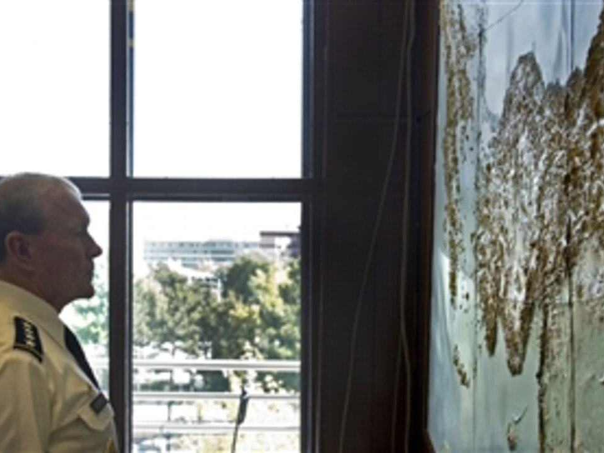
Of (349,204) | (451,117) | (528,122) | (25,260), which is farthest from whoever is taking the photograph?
(349,204)

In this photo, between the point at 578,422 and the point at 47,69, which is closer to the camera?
the point at 578,422

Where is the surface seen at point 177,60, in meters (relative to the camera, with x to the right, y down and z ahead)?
(-0.47, -0.62, 2.63)

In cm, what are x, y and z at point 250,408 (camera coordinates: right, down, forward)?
(-20, 70, 268)

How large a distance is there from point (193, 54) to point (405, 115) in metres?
0.84

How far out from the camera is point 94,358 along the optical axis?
262 centimetres

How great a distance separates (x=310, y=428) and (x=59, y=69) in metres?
1.64

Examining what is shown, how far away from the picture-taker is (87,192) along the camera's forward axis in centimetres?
256

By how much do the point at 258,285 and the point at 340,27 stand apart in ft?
3.26

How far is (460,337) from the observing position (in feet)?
5.04

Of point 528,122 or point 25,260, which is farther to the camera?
point 25,260

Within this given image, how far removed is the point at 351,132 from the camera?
2.48m

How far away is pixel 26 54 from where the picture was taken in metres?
2.64

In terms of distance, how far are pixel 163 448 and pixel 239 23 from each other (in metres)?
1.65

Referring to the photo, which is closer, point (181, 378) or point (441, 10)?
point (441, 10)

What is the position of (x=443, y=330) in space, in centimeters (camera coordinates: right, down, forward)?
(38, 28, 184)

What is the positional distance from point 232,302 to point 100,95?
917 mm

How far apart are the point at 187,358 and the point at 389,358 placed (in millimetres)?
772

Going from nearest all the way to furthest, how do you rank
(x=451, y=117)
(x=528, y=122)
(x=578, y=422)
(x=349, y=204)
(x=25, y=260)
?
1. (x=578, y=422)
2. (x=528, y=122)
3. (x=25, y=260)
4. (x=451, y=117)
5. (x=349, y=204)

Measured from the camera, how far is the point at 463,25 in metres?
1.55

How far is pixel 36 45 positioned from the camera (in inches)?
104

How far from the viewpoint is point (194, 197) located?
2.60 m

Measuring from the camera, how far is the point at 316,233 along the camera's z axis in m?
2.54
